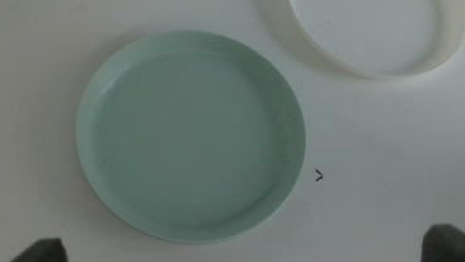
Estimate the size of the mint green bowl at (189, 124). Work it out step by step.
Physical size ≈ 18.9 cm
Edge pixels: (76, 137), (304, 137)
Apparent size = 304 - 76 = 228 px
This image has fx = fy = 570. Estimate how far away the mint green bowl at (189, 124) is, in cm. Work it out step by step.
Depth = focal length · physical size / apparent size = 570 · 18.9 / 228 = 47.2 cm
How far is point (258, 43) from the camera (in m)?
0.56
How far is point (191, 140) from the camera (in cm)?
49.1
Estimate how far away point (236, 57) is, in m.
0.54
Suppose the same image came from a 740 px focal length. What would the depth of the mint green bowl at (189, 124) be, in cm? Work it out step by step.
Depth = focal length · physical size / apparent size = 740 · 18.9 / 228 = 61.3 cm
